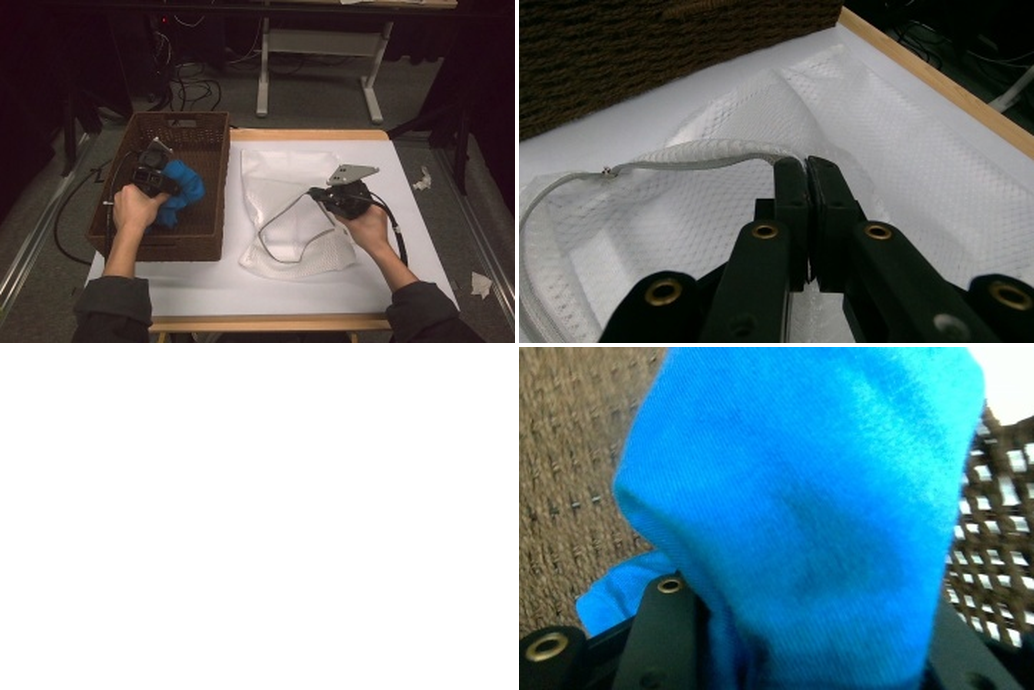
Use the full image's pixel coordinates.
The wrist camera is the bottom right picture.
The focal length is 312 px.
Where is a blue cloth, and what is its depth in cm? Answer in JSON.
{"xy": [811, 510], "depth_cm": 6.0}
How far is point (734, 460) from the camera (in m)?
0.065
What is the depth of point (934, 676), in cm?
5.6
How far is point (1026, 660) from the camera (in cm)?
6.4
